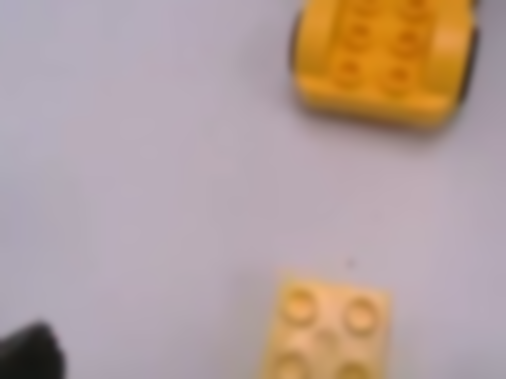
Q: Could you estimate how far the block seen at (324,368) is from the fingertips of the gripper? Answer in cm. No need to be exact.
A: 3 cm
